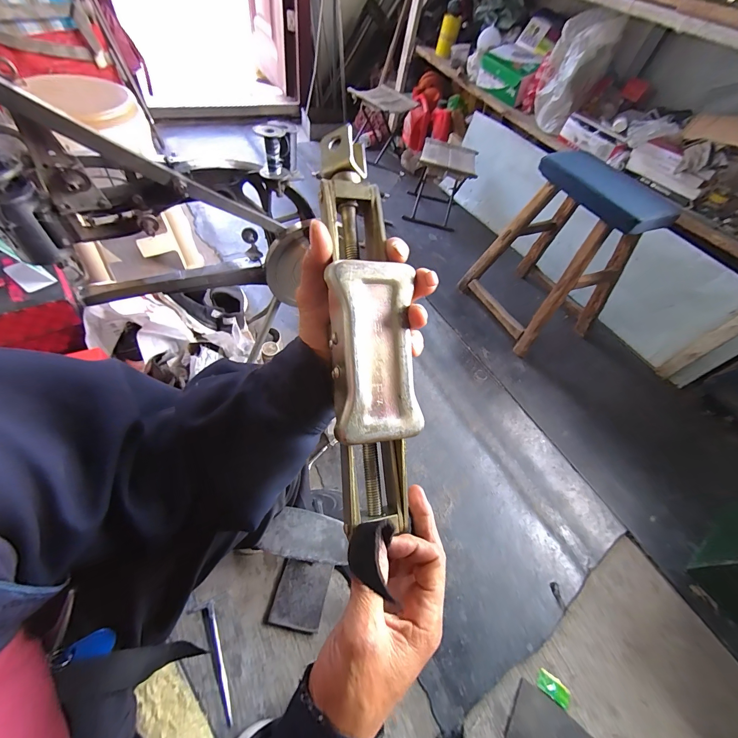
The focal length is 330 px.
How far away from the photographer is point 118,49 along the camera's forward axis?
1190 mm

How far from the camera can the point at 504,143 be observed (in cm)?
127.9

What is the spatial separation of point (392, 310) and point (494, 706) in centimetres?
79.3

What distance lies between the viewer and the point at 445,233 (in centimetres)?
135.4

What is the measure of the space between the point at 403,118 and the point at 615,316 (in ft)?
3.96

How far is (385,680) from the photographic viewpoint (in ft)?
0.65

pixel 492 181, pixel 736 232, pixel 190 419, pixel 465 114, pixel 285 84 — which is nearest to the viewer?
pixel 190 419

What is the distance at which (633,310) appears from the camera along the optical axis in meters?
1.11

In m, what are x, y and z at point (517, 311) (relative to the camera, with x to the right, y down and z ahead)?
(0.550, -0.212, 1.238)

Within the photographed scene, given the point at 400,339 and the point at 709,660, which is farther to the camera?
the point at 709,660

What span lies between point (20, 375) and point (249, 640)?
61.4 cm

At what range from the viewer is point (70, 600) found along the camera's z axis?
29.3cm

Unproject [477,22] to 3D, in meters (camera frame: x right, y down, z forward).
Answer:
(0.428, -1.370, 1.319)

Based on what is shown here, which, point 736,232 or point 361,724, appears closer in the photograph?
point 361,724

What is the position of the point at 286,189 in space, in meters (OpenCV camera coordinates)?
(-0.114, -0.247, 0.461)

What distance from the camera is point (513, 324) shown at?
1.06 m

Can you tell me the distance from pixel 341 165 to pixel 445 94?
5.688 feet

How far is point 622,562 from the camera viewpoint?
0.78 meters

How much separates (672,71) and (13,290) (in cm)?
177.6

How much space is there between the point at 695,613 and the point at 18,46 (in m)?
2.39

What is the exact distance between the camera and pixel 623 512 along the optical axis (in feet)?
2.73

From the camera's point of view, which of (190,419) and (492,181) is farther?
(492,181)

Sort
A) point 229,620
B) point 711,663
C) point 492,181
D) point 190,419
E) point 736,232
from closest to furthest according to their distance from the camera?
point 190,419 < point 229,620 < point 711,663 < point 736,232 < point 492,181
